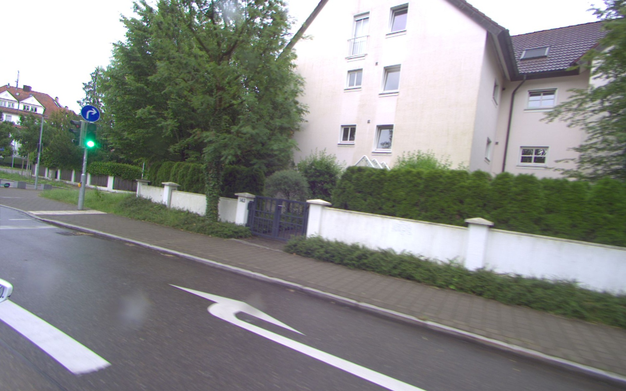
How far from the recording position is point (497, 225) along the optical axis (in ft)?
22.8

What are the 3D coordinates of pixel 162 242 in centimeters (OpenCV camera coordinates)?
(-367, 88, 779)

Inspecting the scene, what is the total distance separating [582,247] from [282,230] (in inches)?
319

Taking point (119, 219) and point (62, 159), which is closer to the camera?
point (119, 219)

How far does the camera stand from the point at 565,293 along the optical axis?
18.3 ft

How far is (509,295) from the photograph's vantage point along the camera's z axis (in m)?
5.80

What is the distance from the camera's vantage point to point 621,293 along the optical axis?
5.73 metres

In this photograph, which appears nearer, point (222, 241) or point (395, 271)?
point (395, 271)

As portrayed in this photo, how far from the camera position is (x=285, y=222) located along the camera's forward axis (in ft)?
37.4

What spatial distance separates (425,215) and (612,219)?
336 cm

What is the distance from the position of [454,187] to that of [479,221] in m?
1.02

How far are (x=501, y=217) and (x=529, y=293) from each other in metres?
1.68

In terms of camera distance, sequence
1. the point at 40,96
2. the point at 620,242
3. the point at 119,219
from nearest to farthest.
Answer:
the point at 620,242 < the point at 119,219 < the point at 40,96

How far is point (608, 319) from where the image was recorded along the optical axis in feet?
16.9

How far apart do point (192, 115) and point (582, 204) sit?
517 inches

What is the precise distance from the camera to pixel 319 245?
26.0ft

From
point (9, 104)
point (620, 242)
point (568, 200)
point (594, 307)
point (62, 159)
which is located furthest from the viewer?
point (9, 104)

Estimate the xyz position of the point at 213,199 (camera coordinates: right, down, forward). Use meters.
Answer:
(-3.14, -0.15, 10.02)

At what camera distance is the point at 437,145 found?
13391mm

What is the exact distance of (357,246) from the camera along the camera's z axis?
7.64m

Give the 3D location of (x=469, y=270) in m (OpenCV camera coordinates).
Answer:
(3.25, 1.32, 6.71)

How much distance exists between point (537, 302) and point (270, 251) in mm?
5603

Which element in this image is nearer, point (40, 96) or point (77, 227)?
point (77, 227)
